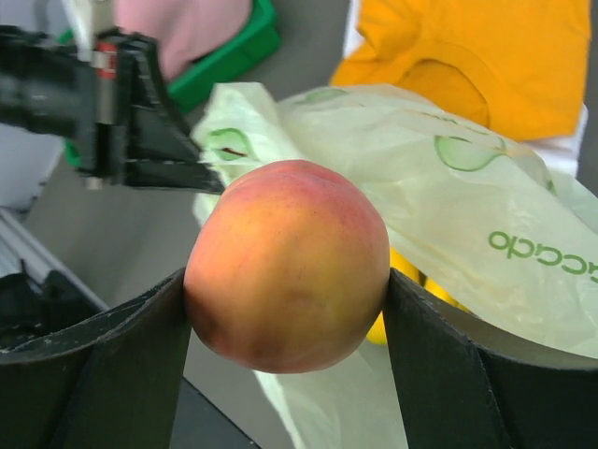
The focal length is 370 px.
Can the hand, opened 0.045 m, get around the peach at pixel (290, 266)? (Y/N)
N
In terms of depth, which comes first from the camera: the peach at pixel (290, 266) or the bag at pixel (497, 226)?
peach
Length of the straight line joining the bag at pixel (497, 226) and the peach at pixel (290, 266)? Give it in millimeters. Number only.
122
